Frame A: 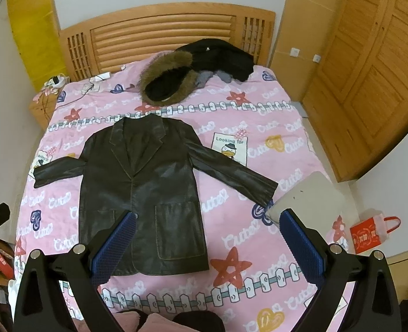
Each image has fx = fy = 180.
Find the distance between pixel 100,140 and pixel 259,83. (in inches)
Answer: approx 42.5 in
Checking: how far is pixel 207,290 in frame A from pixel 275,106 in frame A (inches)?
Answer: 41.1 in or so.
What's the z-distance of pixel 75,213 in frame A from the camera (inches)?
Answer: Around 25.4 in.
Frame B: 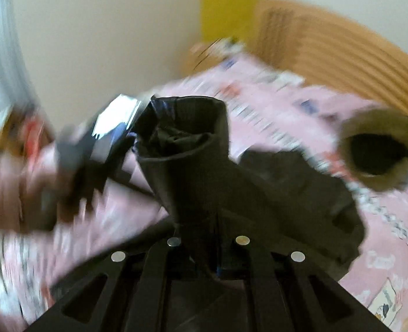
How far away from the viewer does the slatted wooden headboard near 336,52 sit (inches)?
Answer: Its depth is about 25.5 in.
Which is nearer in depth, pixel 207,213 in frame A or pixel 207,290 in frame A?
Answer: Pixel 207,290 in frame A is in front.
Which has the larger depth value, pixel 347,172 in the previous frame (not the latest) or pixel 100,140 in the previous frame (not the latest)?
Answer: The more distant is pixel 347,172 in the previous frame (not the latest).
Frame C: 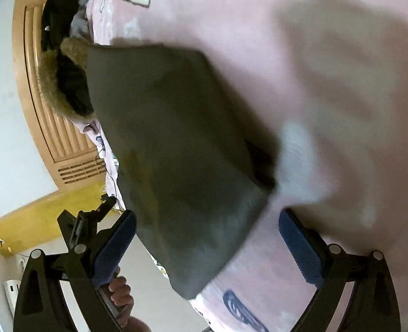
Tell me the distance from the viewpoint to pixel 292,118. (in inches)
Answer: Its depth is about 3.1 in.
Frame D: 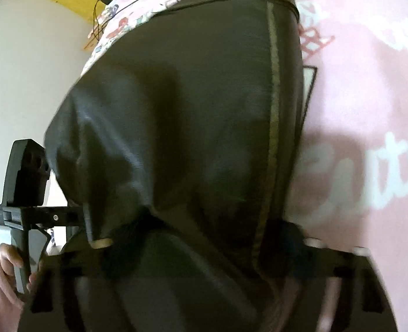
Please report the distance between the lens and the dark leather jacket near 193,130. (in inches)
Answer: Looks like 4.4 in.
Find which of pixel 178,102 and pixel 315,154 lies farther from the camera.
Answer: Pixel 178,102 is the more distant one.
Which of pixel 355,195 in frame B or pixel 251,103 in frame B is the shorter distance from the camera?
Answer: pixel 355,195 in frame B
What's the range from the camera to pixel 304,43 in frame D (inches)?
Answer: I'd estimate 4.3 in.
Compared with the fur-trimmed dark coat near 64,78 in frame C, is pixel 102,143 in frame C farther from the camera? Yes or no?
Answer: yes
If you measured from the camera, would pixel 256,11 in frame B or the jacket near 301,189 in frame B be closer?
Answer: Should be the jacket near 301,189 in frame B.
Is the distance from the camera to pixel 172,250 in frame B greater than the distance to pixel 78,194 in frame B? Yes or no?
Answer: no
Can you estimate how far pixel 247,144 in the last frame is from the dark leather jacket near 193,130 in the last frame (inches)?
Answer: About 1.4 in apart.
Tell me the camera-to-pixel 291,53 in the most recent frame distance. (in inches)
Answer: About 3.8 in.
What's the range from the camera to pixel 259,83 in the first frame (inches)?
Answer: Estimated at 44.7 in.
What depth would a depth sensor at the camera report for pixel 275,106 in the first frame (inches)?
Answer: About 40.2 in from the camera.
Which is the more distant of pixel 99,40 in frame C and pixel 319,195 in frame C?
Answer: Pixel 99,40 in frame C, by depth.
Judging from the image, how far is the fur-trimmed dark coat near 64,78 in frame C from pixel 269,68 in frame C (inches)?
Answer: Around 28.2 in.
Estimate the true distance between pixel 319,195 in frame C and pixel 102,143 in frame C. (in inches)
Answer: Around 37.0 in.
